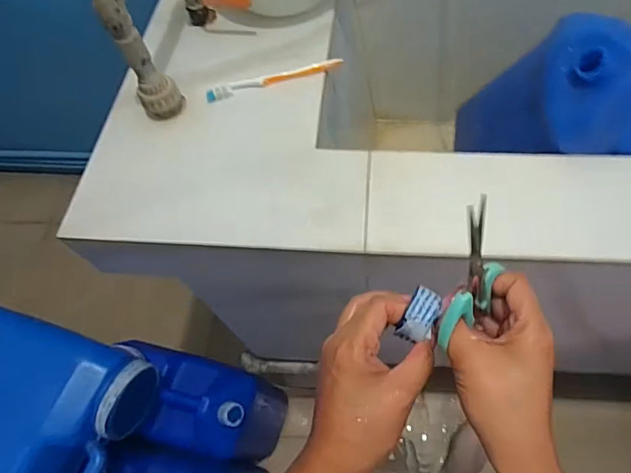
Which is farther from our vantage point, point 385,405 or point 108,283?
point 108,283

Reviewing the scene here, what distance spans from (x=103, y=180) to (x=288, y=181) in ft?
0.680

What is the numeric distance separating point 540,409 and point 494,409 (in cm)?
2.7

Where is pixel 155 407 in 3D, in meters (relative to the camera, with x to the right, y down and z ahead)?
(-0.296, 0.321, 0.954)

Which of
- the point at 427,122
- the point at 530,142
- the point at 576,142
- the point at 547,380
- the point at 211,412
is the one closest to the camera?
the point at 547,380

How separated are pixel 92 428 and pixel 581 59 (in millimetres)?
851

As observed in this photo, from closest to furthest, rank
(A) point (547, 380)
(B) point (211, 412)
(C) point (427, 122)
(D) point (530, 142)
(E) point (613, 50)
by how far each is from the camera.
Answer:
(A) point (547, 380)
(E) point (613, 50)
(D) point (530, 142)
(B) point (211, 412)
(C) point (427, 122)

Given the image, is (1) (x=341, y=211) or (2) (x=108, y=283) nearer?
(1) (x=341, y=211)

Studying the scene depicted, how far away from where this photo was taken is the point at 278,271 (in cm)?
60.7

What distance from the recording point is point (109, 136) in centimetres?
59.6

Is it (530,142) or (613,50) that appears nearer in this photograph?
(613,50)

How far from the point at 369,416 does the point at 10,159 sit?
1961 mm

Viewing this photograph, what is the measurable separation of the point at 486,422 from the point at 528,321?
0.066m

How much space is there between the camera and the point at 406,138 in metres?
1.084

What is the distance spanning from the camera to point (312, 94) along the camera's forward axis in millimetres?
585

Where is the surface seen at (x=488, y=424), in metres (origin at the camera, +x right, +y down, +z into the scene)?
(0.104, 0.112, 0.279)

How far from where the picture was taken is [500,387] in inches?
11.09

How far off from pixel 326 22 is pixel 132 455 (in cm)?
82.5

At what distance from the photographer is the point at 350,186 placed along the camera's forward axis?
533mm

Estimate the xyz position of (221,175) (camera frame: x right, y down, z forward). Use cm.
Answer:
(-11.1, -7.5, 57.6)

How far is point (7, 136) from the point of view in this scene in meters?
1.773

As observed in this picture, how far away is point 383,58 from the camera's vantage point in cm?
96.2

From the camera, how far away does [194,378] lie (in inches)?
39.11
